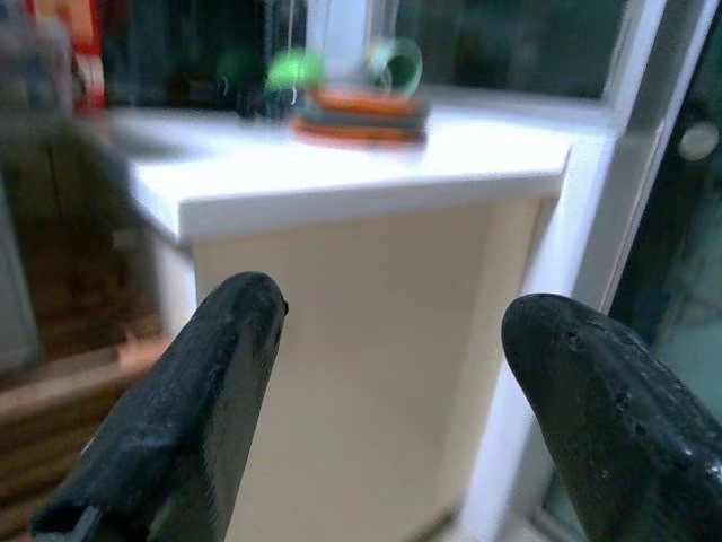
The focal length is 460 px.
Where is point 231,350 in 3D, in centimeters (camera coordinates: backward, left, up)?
(-6.9, 1.9, -1.3)

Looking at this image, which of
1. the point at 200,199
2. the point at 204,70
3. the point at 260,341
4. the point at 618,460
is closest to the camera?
the point at 618,460

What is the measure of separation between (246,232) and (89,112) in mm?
581

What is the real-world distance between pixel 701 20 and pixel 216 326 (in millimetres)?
793

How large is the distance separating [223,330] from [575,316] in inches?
2.33

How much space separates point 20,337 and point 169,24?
2.481 ft

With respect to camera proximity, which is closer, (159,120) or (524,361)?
(524,361)

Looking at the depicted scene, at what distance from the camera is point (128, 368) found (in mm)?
391

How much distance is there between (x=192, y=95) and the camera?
0.95 m

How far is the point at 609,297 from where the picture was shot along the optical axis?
2.489 feet

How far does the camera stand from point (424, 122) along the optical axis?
0.82 m

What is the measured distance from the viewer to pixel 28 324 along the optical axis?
1.161ft

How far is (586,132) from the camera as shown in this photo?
25.80 inches

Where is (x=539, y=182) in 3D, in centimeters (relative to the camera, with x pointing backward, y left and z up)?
(-65.0, -25.9, 11.8)

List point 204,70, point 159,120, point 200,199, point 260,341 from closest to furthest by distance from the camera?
point 260,341
point 200,199
point 159,120
point 204,70

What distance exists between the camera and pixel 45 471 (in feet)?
1.23

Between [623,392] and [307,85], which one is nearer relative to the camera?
[623,392]

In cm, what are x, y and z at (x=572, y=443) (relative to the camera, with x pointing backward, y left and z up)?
(-7.5, -3.5, -2.9)

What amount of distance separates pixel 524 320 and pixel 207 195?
303mm

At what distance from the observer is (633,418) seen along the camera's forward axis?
0.199ft

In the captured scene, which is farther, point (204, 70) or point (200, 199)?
point (204, 70)

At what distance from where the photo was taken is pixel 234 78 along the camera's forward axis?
0.99m

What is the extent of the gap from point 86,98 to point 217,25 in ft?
1.00
